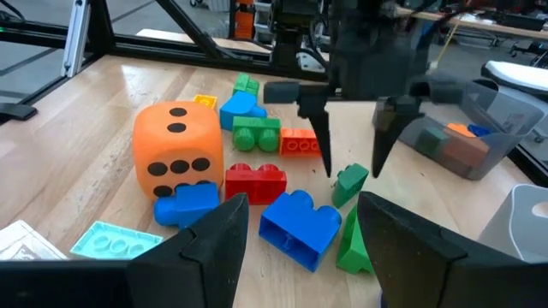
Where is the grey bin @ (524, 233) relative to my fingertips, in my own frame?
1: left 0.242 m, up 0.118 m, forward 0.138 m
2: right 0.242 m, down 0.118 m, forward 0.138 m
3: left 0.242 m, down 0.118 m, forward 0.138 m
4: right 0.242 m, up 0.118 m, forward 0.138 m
2
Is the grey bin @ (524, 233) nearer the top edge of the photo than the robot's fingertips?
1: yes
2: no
2
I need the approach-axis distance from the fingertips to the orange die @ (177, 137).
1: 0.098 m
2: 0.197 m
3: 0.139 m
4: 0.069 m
3
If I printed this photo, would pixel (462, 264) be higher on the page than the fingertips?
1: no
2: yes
1
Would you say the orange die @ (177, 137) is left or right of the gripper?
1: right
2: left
2
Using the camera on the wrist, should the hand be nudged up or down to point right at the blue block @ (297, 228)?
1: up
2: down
2
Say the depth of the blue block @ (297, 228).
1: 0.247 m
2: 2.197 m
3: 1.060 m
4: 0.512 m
1
